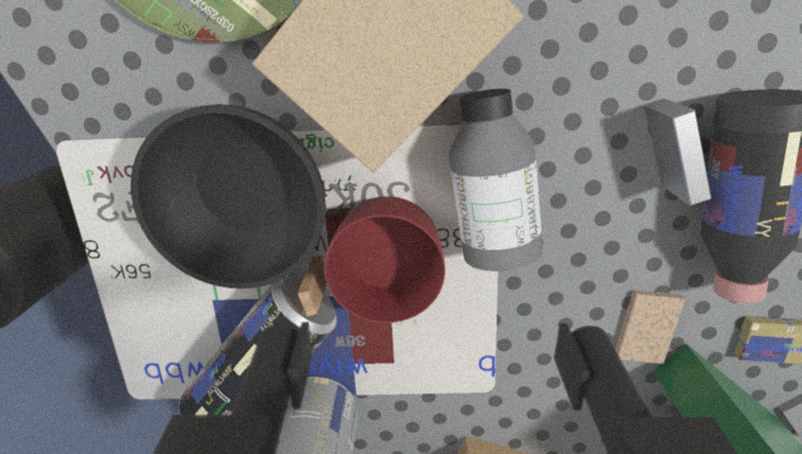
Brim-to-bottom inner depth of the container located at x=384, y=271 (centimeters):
4 cm
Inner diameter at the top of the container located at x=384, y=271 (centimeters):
8 cm
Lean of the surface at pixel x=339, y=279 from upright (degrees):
4 deg
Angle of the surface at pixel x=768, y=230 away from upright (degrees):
80 deg
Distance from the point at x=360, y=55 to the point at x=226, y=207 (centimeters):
15 cm
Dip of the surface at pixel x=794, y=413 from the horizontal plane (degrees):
0 deg
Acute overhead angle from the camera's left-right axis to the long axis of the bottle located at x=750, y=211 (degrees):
84 deg
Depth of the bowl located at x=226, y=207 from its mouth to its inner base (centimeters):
3 cm
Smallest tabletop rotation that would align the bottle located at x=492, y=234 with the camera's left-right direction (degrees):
80 deg
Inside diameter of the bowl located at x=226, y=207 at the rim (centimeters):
11 cm
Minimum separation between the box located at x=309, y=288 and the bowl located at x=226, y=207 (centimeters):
1 cm
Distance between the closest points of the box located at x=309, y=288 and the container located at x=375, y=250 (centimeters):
1 cm
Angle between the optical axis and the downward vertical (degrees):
22 deg
